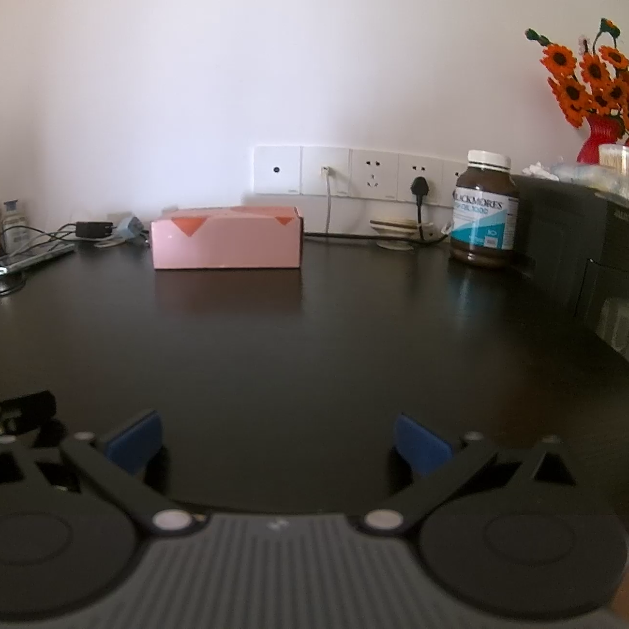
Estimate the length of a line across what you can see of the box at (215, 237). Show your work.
Real span ≈ 17.4 cm
Opposite edges: (150, 238), (302, 236)
Span in pixels = sqrt((302 - 150)^2 + (238 - 236)^2) = 152 px
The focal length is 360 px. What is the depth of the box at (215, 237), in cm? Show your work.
Depth = focal length * real span / span in pixels = 360 * 17.4 / 152 = 41.2 cm
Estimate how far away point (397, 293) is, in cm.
33.8
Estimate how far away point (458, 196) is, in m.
0.437
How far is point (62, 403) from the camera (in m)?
0.173
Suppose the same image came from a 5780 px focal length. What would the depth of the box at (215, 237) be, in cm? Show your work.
Depth = focal length * real span / span in pixels = 5780 * 17.4 / 152 = 661.7 cm
